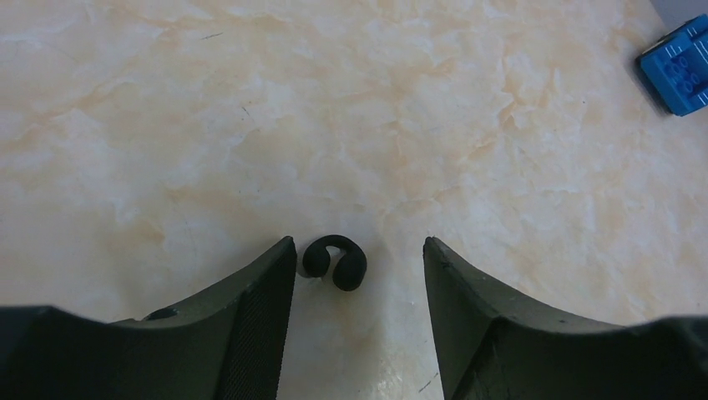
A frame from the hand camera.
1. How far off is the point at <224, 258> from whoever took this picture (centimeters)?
14.4 cm
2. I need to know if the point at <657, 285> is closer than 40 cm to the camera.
Yes
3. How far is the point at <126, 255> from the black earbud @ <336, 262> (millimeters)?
81 mm
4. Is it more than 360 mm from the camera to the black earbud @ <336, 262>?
No
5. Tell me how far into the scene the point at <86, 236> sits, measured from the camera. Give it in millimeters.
129 mm
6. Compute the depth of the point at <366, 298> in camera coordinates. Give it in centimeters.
16.0 cm
